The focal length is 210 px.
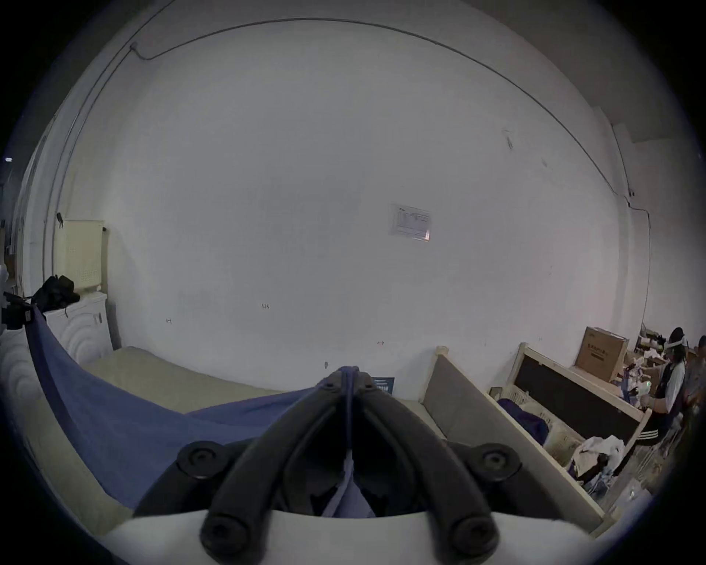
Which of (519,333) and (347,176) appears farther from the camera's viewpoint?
(519,333)

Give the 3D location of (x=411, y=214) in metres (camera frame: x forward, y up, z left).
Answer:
(1.001, 0.348, -0.296)

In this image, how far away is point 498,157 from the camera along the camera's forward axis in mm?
1018

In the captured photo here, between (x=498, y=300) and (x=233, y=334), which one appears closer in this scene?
(x=233, y=334)

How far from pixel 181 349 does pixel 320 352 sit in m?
0.86

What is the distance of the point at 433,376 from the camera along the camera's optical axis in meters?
1.02

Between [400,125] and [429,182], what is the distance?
0.37 meters

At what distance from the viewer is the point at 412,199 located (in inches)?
39.01

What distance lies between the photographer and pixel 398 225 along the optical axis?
100.0cm

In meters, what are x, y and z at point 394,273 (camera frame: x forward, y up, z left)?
(1.030, 0.050, -0.208)

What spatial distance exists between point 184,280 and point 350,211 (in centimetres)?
95.7

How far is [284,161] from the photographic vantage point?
2.888 feet

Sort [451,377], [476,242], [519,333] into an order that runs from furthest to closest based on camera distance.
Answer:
1. [519,333]
2. [476,242]
3. [451,377]

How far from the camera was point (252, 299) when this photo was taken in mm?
952

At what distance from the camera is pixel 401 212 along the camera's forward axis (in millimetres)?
994

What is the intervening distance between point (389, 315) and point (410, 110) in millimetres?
1185

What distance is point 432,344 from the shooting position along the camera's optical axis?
110.9 cm

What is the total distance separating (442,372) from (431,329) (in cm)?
24.8

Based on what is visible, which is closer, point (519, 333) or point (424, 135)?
point (424, 135)

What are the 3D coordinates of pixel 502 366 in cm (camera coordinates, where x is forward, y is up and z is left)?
(122.1, -62.2, -111.1)

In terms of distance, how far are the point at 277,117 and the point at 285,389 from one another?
1478 mm

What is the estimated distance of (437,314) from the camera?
109.0cm

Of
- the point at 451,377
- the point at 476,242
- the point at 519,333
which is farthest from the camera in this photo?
the point at 519,333
